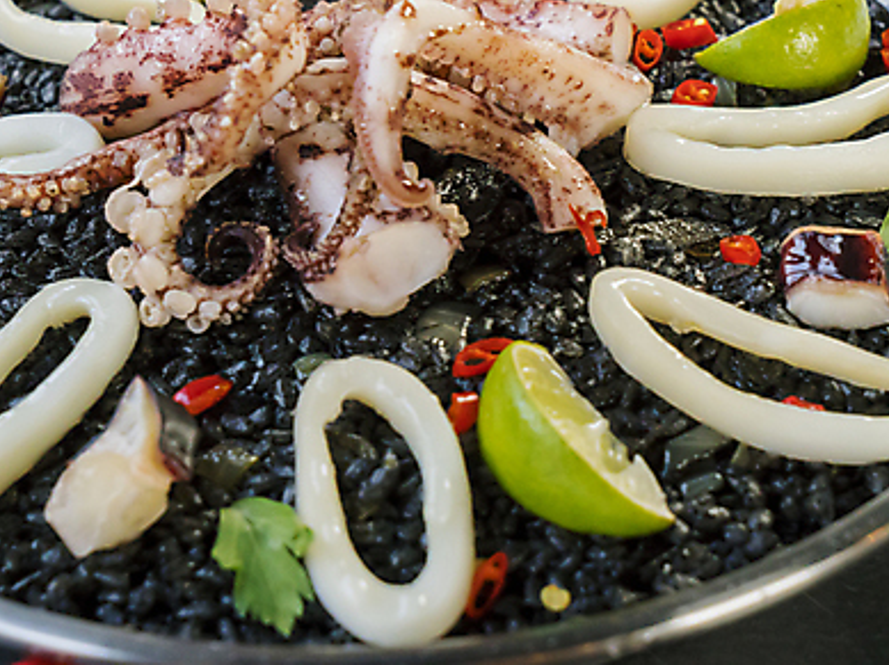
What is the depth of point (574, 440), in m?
0.540
